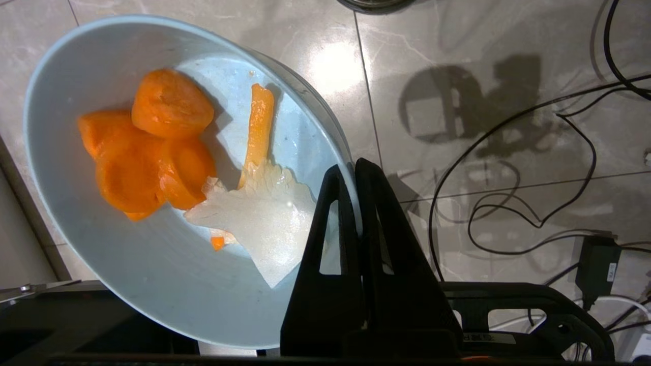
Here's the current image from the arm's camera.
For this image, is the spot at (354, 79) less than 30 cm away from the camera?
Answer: No
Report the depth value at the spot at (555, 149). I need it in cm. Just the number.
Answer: 60.7
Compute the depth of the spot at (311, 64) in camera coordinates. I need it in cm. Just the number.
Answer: 65.0
